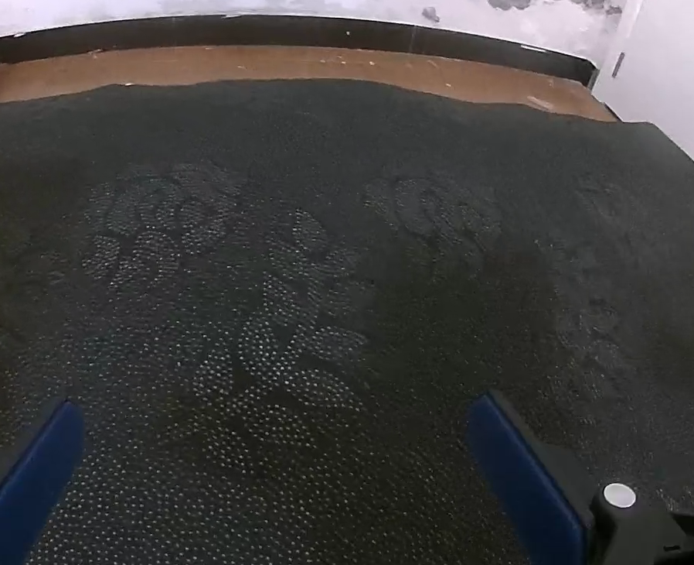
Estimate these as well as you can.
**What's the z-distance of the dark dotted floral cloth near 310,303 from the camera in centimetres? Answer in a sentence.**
The z-distance from the camera to the dark dotted floral cloth near 310,303 is 22.4 cm.

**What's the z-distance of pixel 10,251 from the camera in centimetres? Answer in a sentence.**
The z-distance from the camera to pixel 10,251 is 20.7 cm.

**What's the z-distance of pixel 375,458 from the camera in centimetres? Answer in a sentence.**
The z-distance from the camera to pixel 375,458 is 18.2 cm.

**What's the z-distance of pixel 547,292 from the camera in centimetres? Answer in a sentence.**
The z-distance from the camera to pixel 547,292 is 25.7 cm.

